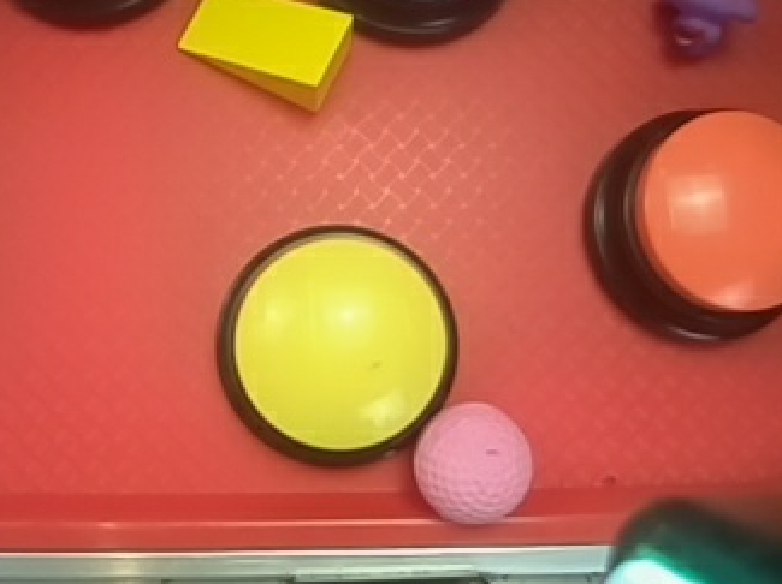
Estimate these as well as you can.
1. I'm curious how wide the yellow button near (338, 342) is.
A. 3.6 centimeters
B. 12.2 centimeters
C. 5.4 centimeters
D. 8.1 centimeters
D
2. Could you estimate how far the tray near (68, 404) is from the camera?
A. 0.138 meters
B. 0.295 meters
B
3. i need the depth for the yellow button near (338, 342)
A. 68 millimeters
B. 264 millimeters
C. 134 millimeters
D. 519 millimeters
B
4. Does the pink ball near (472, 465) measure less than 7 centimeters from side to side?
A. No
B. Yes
B
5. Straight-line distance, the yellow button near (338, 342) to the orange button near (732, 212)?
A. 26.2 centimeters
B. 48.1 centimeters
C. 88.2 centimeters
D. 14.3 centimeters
D
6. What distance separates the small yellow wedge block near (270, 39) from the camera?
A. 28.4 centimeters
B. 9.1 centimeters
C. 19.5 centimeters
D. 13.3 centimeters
A
